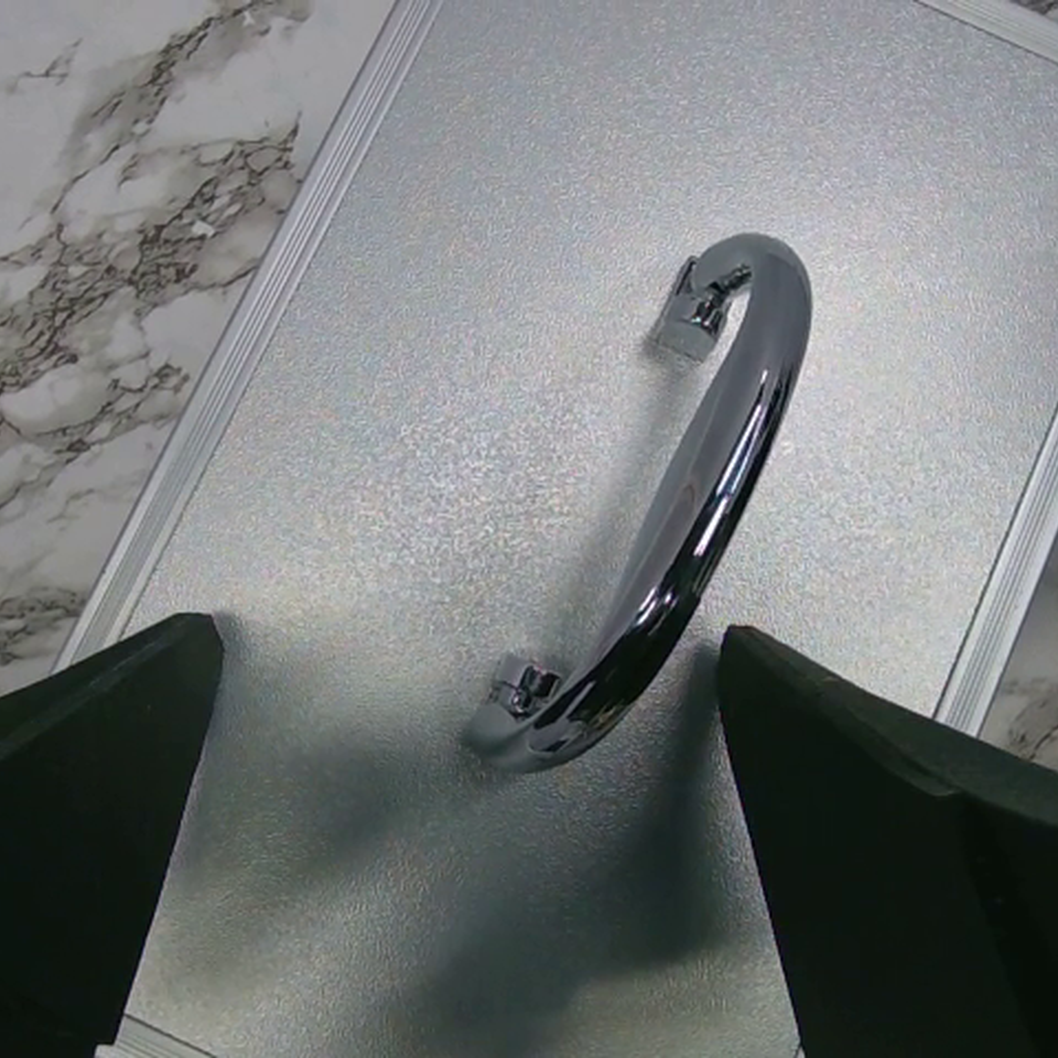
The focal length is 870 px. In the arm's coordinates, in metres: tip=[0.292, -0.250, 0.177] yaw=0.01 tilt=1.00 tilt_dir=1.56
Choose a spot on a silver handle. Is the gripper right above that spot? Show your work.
Silver handle: at (541, 717)
Spot straight below the gripper: (458, 648)
Offset right in the image: about 0.012 m
Offset up in the image: about -0.010 m
Image right, in the arm's axes = (cos(yaw), sin(yaw)) = (cos(0.01), sin(0.01)) = (1.000, 0.010)
Image up, in the arm's axes = (-sin(yaw), cos(yaw)) = (-0.010, 1.000)
Move = offset right * image right + offset up * image up = 0.012 * (1.000, 0.010) + (-0.010) * (-0.010, 1.000) = (0.012, -0.010) m
Target = tip + move = (0.292, -0.250) + (0.012, -0.010) = (0.304, -0.260) m
Length of the move = sqrt(0.012^2 + (-0.010)^2) = 0.016 m
Lined up (within 0.02 m)? 0.016 < 0.02, so yes
